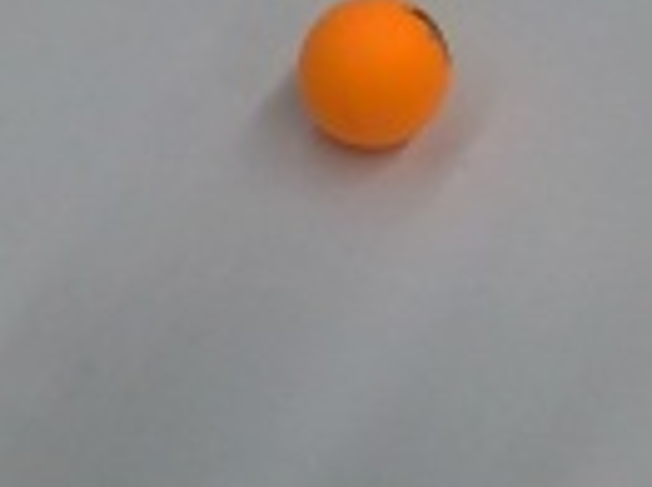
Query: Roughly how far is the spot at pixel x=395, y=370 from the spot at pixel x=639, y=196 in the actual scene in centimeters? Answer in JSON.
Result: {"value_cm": 8.2}
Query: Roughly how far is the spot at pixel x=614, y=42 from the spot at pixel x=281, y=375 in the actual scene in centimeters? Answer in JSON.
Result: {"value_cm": 14.2}
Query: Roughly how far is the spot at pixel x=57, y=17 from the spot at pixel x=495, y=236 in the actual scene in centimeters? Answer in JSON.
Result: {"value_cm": 16.4}
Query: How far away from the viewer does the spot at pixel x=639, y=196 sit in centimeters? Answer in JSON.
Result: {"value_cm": 30.0}
